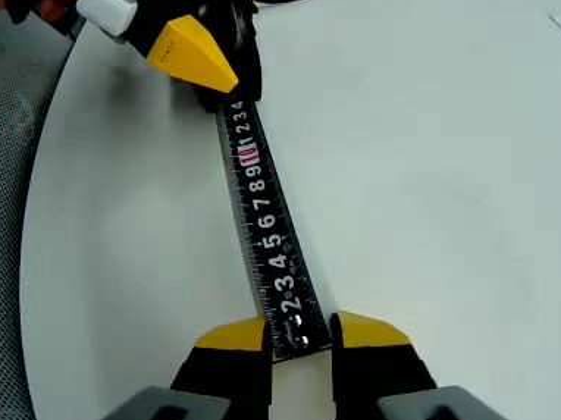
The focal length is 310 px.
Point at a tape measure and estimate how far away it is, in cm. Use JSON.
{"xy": [285, 292], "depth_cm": 11.7}
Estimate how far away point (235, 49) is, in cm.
16.2
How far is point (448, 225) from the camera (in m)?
0.14
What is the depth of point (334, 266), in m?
0.14
